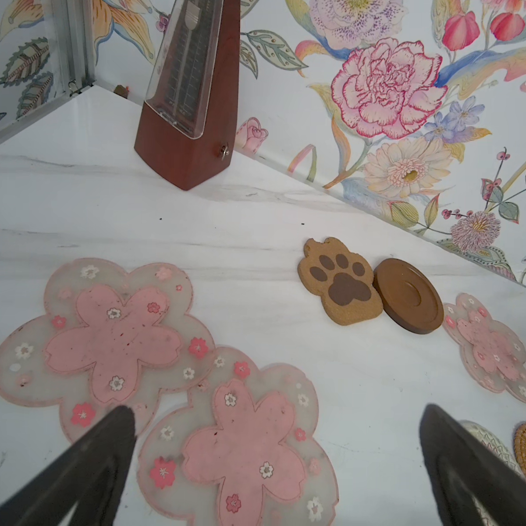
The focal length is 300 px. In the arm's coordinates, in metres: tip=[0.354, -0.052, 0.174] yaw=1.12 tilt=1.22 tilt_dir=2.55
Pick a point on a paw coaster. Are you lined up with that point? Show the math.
Paw coaster: at (341, 282)
Where the gripper would land, going straight down: (191, 488)
Offset right in the image ≈ 0.152 m
Offset up in the image ≈ 0.204 m
Image right, in the arm's axes = (cos(yaw), sin(yaw)) = (cos(1.12), sin(1.12)) = (0.436, 0.900)
Image up, in the arm's axes = (-sin(yaw), cos(yaw)) = (-0.900, 0.436)
Move = offset right · image right + offset up · image up = 0.152 · (0.436, 0.900) + 0.204 · (-0.900, 0.436) = (-0.117, 0.226) m
New position = tip + move = (0.354, -0.052) + (-0.117, 0.226) = (0.237, 0.174) m
Length of the move = √((-0.117)² + 0.226²) = 0.254 m
Lined up (within 0.02 m)? 0.254 ≥ 0.02, so no
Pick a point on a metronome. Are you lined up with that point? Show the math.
Metronome: at (184, 114)
Where the gripper would land, going straight down: (191, 488)
Offset right in the image ≈ -0.077 m
Offset up in the image ≈ 0.310 m
Image right, in the arm's axes = (cos(yaw), sin(yaw)) = (cos(1.12), sin(1.12)) = (0.436, 0.900)
Image up, in the arm's axes = (-sin(yaw), cos(yaw)) = (-0.900, 0.436)
Move = offset right · image right + offset up · image up = -0.077 · (0.436, 0.900) + 0.310 · (-0.900, 0.436) = (-0.313, 0.066) m
New position = tip + move = (0.354, -0.052) + (-0.313, 0.066) = (0.041, 0.014) m
Length of the move = √((-0.313)² + 0.066²) = 0.320 m
Lined up (within 0.02 m)? 0.320 ≥ 0.02, so no
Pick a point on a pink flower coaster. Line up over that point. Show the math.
Pink flower coaster: at (115, 336)
Where the gripper would land, going straight down: (191, 488)
Offset right in the image ≈ -0.080 m
Offset up in the image ≈ 0.095 m
Image right, in the arm's axes = (cos(yaw), sin(yaw)) = (cos(1.12), sin(1.12)) = (0.436, 0.900)
Image up, in the arm's axes = (-sin(yaw), cos(yaw)) = (-0.900, 0.436)
Move = offset right · image right + offset up · image up = -0.080 · (0.436, 0.900) + 0.095 · (-0.900, 0.436) = (-0.120, -0.031) m
New position = tip + move = (0.354, -0.052) + (-0.120, -0.031) = (0.234, -0.083) m
Length of the move = √((-0.120)² + (-0.031)²) = 0.124 m
Already lined up (within 0.02 m)? 0.124 ≥ 0.02, so no
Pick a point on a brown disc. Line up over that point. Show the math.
Brown disc: at (409, 296)
Where the gripper would land, going straight down: (191, 488)
Offset right in the image ≈ 0.262 m
Offset up in the image ≈ 0.208 m
Image right, in the arm's axes = (cos(yaw), sin(yaw)) = (cos(1.12), sin(1.12)) = (0.436, 0.900)
Image up, in the arm's axes = (-sin(yaw), cos(yaw)) = (-0.900, 0.436)
Move = offset right · image right + offset up · image up = 0.262 · (0.436, 0.900) + 0.208 · (-0.900, 0.436) = (-0.073, 0.326) m
New position = tip + move = (0.354, -0.052) + (-0.073, 0.326) = (0.281, 0.274) m
Length of the move = √((-0.073)² + 0.326²) = 0.334 m
Already lined up (within 0.02 m)? 0.334 ≥ 0.02, so no
